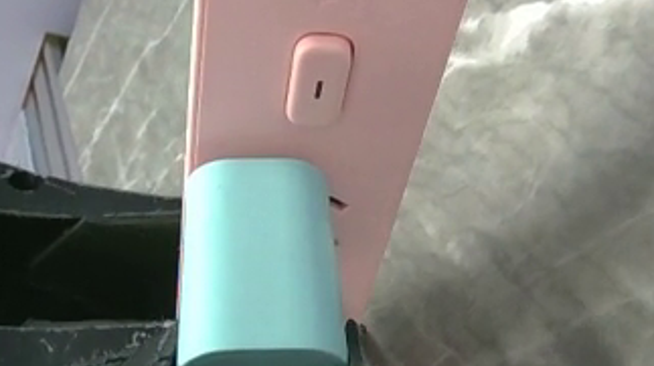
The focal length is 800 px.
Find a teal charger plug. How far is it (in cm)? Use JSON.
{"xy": [260, 292], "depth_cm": 12.6}
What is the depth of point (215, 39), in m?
0.130
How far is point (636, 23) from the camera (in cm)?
17.5
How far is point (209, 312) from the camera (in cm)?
12.5
